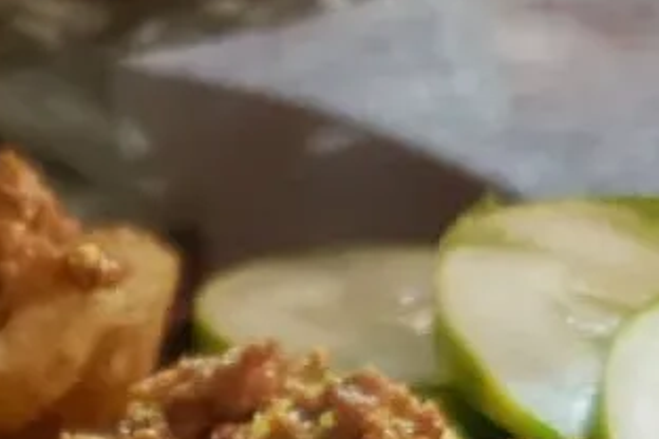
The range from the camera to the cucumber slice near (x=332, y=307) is 19.1 inches.
